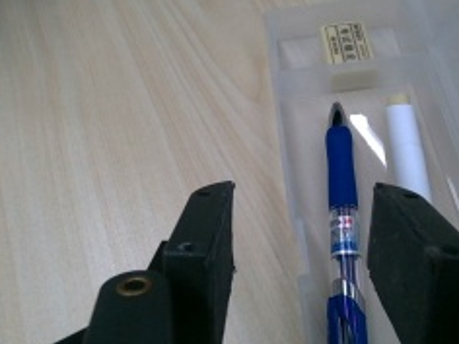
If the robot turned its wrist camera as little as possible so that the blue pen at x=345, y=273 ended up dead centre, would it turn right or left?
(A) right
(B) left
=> (A)
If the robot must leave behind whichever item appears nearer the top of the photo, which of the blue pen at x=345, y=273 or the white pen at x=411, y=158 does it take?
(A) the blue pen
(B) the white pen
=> (A)
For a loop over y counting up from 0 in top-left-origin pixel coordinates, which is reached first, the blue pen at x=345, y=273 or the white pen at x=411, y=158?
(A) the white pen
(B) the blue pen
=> (A)
